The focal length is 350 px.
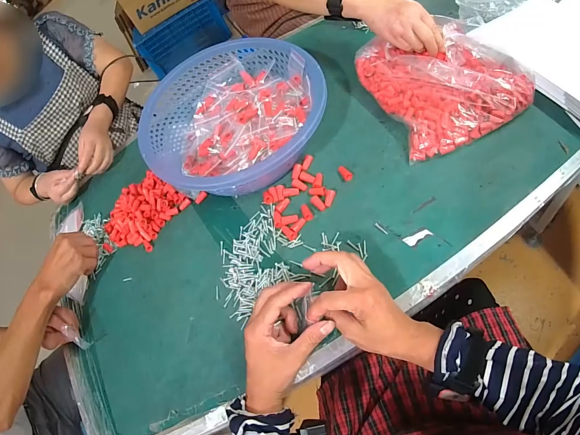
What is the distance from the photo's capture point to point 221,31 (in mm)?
1932

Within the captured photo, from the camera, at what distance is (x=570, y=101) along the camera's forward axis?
36.7 cm

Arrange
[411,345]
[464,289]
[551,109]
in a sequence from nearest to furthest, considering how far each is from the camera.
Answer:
[411,345] < [551,109] < [464,289]

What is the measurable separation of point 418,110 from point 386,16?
0.159 m

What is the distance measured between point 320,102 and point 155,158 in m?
0.239

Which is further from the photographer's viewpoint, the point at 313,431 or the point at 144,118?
the point at 144,118

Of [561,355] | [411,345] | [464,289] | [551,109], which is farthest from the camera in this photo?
[561,355]

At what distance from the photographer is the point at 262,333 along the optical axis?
34.3 cm

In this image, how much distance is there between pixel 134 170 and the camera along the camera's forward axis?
0.641m

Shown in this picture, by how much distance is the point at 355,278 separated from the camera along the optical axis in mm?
340

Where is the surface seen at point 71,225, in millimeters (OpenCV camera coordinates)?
(-450, 12, 605)

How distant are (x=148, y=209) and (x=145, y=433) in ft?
1.154

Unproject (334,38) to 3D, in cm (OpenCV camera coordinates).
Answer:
(7.9, -35.9, 62.3)

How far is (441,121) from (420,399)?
15.10 inches

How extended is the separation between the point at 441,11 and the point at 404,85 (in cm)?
30.9

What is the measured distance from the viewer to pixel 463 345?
0.291 m

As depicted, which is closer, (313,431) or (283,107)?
(313,431)

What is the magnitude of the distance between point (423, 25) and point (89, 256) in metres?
0.641

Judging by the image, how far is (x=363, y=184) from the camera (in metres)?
0.458

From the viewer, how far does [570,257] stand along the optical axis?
2.991 ft

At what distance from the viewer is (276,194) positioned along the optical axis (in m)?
0.489

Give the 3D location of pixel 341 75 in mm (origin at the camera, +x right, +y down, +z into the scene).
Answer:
(85, -251, 568)

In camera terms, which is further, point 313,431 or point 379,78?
point 379,78
